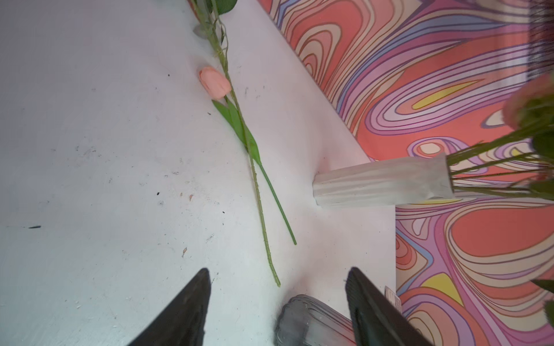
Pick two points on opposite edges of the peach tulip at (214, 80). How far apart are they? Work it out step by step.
Physical span ≈ 3.3 cm
Edge pixels: (204, 88), (223, 75)
Span in the image = √((223 − 204)² + (88 − 75)²) = 23 px
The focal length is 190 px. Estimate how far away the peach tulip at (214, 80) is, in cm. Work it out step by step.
Depth = focal length × physical span ÷ span in the image = 190 × 3.3 ÷ 23 = 27.3 cm
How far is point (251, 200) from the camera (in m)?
0.33
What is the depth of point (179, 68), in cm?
27.4
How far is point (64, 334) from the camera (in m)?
0.17
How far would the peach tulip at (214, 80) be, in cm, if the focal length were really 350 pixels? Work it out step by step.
Depth = focal length × physical span ÷ span in the image = 350 × 3.3 ÷ 23 = 50.2 cm
